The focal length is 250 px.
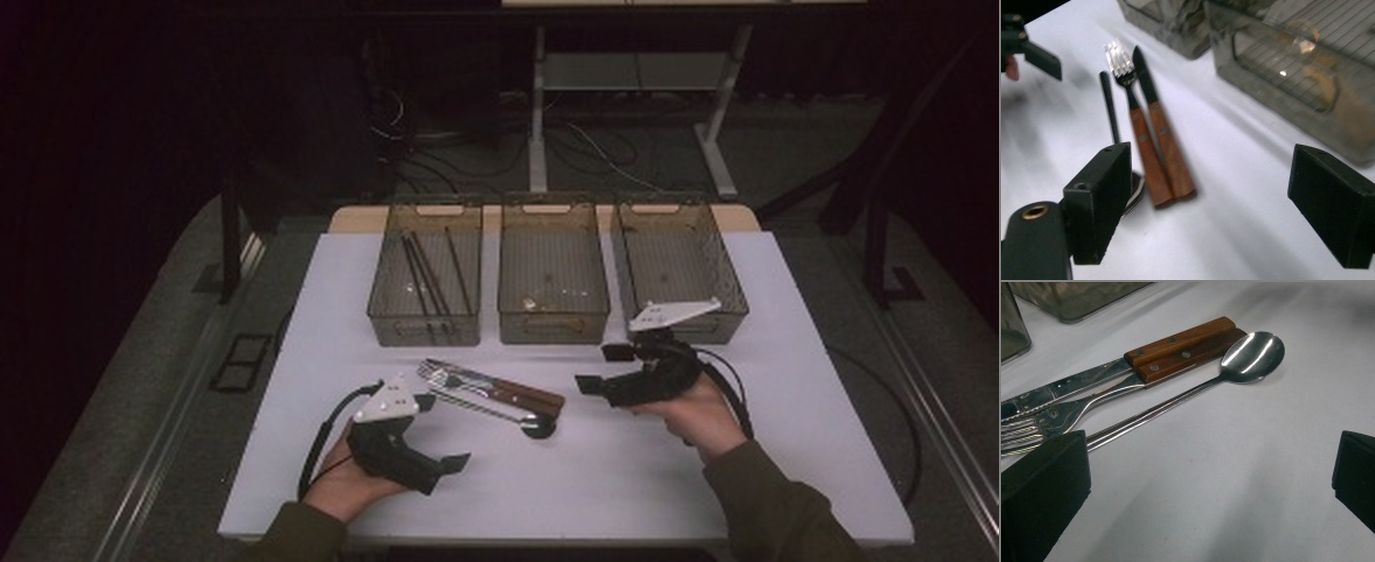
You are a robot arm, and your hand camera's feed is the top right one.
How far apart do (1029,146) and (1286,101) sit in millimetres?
238

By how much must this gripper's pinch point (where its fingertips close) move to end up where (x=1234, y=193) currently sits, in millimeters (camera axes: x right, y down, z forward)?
(24, 30, 63)

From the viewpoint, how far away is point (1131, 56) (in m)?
0.293

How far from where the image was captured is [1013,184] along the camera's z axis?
22.5 cm

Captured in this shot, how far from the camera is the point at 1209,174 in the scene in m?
0.187

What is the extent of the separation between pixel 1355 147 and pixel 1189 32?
0.169 m

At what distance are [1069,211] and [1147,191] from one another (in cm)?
12.6

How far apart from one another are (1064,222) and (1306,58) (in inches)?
5.59

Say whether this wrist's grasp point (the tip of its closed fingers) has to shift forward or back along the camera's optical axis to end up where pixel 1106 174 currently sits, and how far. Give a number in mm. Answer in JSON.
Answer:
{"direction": "back", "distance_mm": 38}

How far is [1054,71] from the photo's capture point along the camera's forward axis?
245mm

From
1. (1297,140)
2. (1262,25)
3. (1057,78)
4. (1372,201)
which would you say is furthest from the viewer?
(1057,78)

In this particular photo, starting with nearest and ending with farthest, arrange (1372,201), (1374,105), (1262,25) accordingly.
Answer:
(1372,201)
(1374,105)
(1262,25)

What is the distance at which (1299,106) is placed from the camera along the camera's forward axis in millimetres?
174

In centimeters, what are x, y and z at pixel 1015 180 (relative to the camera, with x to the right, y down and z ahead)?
(-15.6, 3.7, 22.7)

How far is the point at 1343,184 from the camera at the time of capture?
0.234 feet

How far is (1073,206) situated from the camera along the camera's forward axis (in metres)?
0.065

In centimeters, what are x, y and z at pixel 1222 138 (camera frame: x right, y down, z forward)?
(2.7, -0.1, 20.2)

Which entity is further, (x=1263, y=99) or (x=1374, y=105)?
(x=1263, y=99)

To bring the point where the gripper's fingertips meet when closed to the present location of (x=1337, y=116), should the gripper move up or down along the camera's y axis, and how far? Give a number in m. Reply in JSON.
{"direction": "up", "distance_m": 0.021}

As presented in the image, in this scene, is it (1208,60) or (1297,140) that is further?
(1208,60)

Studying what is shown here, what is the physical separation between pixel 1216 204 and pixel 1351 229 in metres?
0.109

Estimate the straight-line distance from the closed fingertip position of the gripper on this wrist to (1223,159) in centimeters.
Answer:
8.2

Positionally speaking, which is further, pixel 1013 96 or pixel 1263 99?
pixel 1013 96

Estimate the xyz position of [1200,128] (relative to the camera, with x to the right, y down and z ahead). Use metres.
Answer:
(0.010, -0.009, 0.212)

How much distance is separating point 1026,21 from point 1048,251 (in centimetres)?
52.8

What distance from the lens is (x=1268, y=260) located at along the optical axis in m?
0.148

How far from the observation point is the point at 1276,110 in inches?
7.80
